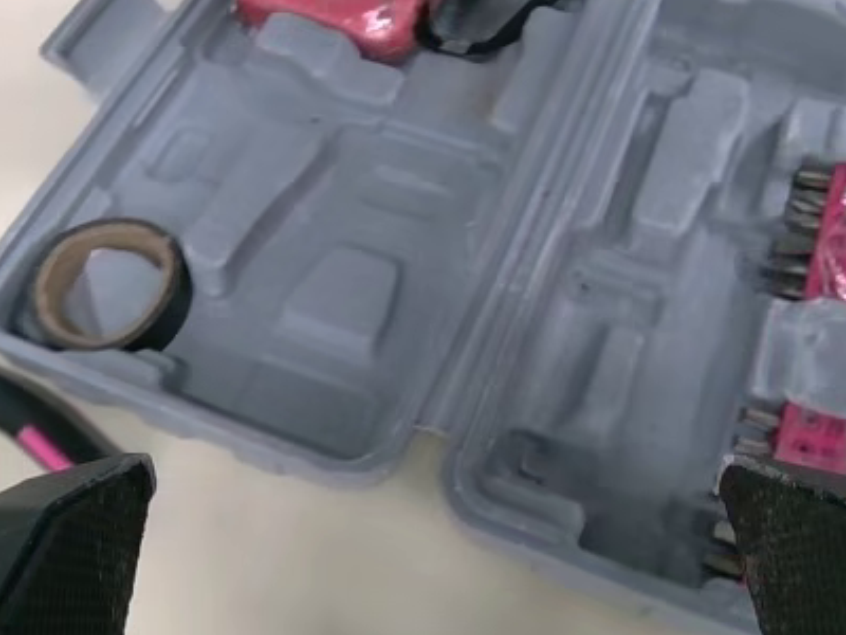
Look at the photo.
Width-wise, the tape roll at pixel (146, 240) comes in at 4 cm.
The depth of the tool case at pixel (500, 255) is 21 cm.
The real-world distance between the tape roll at pixel (146, 240) and the tool case at pixel (500, 255) is approximately 9 cm.
